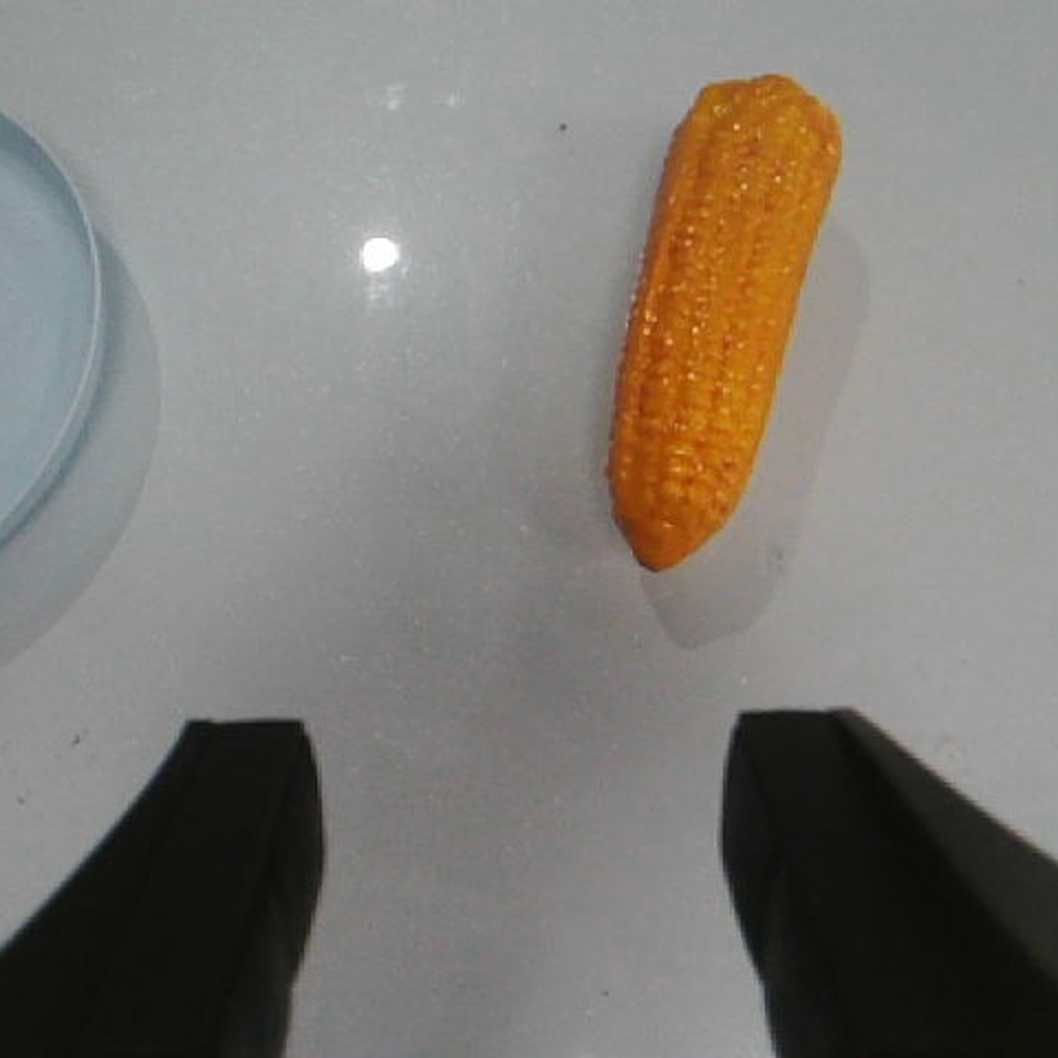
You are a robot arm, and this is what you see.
Q1. In a left-right mirrored copy of this photo, which side shows the bumpy orange-yellow corn cob, left or right?
A1. left

Q2. If you guide a person sharing the camera's view toward the bumpy orange-yellow corn cob by clock directions, with 12 straight ahead, is it closer to 3 o'clock or 9 o'clock?
A2. 3 o'clock

